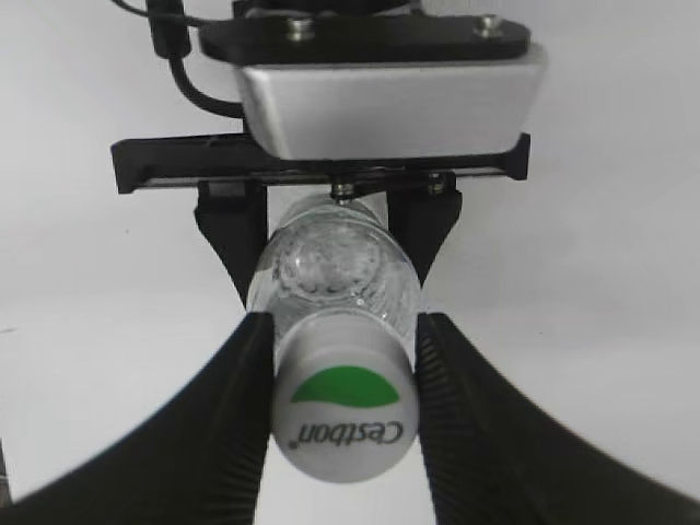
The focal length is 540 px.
Q: How far does the camera sit from pixel <71, 311>? Give it in cm. Format: JSON
A: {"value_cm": 28.5}
Q: Tell me how far it is between the white cap seen at <346, 421> and pixel <129, 19>. Give it in cm. Format: JSON
A: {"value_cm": 25.6}
Q: The white cap seen at <346, 421> is how far from the camera? Give it in cm. Format: JSON
A: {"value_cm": 10.2}
Q: Is it the case that pixel <261, 97> is closer to the camera than pixel <614, 469>? Format: JSON
A: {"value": false}
